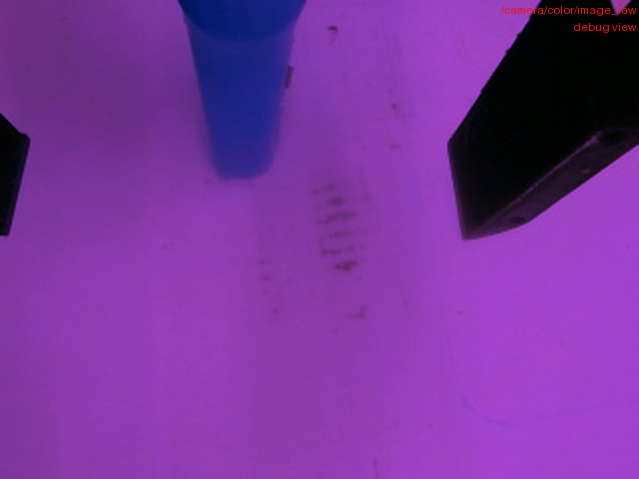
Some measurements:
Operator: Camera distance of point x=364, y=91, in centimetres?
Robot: 32.2
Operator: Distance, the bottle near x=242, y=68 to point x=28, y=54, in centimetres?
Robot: 21.5
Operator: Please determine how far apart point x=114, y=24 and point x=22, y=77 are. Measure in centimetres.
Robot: 7.3
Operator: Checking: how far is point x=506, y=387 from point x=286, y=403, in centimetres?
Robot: 14.9
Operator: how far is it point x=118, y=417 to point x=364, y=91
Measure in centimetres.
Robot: 27.6
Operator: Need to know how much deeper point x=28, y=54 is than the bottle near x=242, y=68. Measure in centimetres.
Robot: 11.4
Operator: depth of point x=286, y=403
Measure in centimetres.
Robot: 27.3
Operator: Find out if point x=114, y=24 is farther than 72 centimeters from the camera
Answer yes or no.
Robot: No
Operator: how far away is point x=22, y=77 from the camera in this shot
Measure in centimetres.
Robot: 28.0
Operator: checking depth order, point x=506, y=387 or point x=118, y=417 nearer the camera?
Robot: point x=118, y=417
